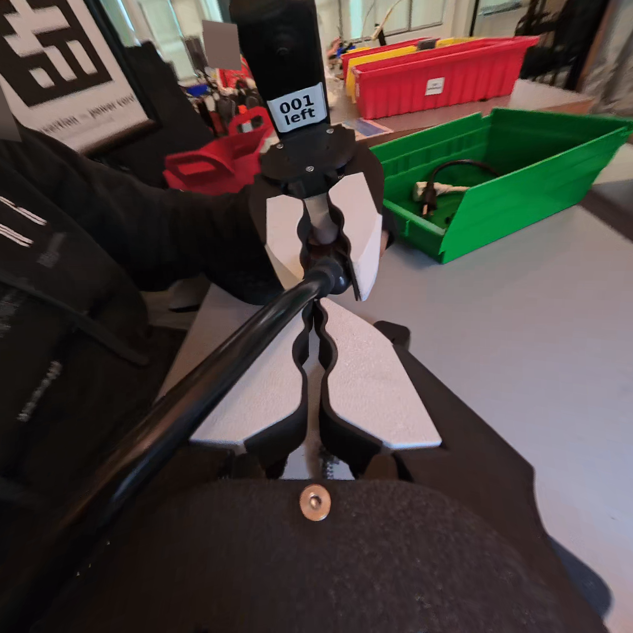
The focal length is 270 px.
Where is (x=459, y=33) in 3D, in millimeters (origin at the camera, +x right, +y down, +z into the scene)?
(2520, -4984, 4682)

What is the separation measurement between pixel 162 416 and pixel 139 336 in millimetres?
286

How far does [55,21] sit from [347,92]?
831 millimetres

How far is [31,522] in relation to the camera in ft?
0.602

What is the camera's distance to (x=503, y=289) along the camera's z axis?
30.9 cm

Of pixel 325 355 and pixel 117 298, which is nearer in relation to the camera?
pixel 325 355

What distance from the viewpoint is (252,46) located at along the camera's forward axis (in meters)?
0.147

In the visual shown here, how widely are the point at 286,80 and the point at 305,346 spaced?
6.92 inches

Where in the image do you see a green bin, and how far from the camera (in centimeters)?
[479,222], 32.3 centimeters

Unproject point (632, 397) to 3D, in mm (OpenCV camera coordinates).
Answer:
(251, 64, 211)

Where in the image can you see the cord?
(222,363)

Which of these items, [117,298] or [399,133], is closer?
[117,298]

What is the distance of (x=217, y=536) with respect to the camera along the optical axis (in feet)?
0.148

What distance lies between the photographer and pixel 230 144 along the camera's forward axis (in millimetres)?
1021

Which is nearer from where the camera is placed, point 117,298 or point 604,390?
point 604,390

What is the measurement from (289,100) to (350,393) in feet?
0.665

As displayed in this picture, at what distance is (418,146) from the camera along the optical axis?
1.467ft

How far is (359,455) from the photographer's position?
0.070 meters

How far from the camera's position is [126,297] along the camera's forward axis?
312mm
